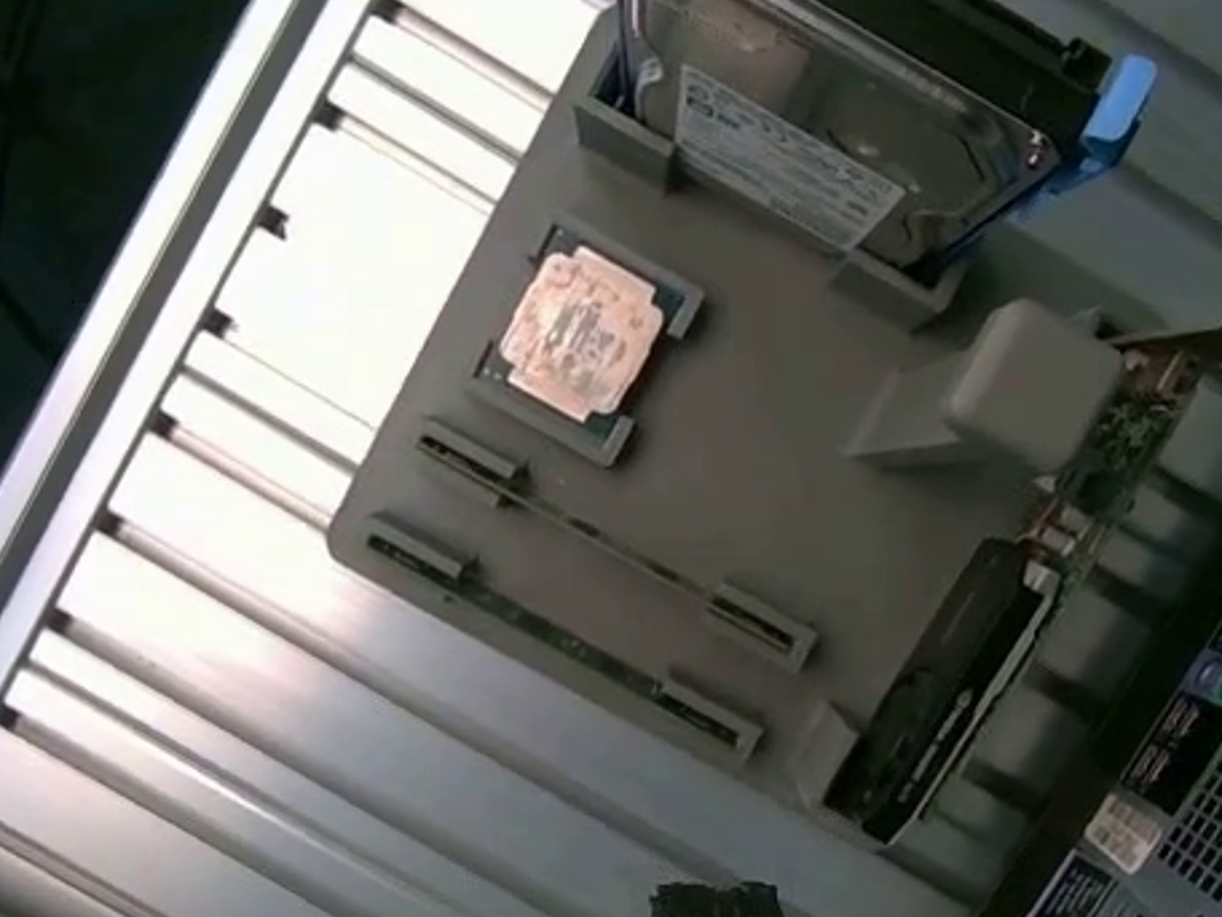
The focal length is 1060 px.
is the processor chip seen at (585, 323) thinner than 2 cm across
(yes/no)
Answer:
No.
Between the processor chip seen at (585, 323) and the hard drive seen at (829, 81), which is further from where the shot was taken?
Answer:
The processor chip.
